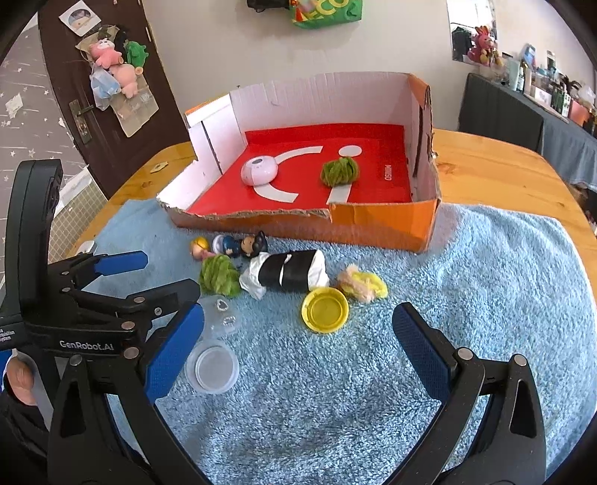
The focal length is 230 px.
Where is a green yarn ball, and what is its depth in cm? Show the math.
Location: (340, 171)
Endpoints: (336, 159), (342, 186)
Apparent size = sqrt((342 - 336)^2 + (186 - 159)^2) = 28 px
Actual size ≈ 2.9 cm
Distance = focal length * actual size / apparent size = 230 * 2.9 / 28 = 23.8 cm
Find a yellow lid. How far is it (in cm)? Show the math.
Location: (324, 310)
Endpoints: (324, 286), (324, 334)
Apparent size = 334 - 286 = 48 px
Actual size ≈ 3.2 cm
Distance = focal length * actual size / apparent size = 230 * 3.2 / 48 = 15.3 cm
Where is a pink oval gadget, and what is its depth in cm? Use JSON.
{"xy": [260, 171], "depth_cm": 26.1}
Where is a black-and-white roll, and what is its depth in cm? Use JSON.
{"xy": [294, 275], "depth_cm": 15.8}
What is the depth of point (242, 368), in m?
0.137
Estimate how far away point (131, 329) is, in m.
0.080
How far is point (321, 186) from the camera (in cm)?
25.1
